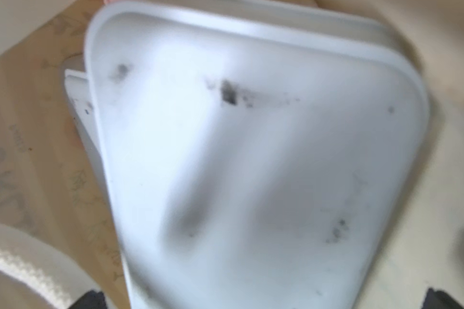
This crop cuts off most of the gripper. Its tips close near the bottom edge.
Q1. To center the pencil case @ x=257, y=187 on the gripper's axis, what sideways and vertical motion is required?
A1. Move the gripper 0.3 cm left and 2.8 cm up.

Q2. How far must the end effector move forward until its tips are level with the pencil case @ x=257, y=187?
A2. Around 1.7 cm to go.

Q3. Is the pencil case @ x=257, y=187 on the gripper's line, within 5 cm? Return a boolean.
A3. True

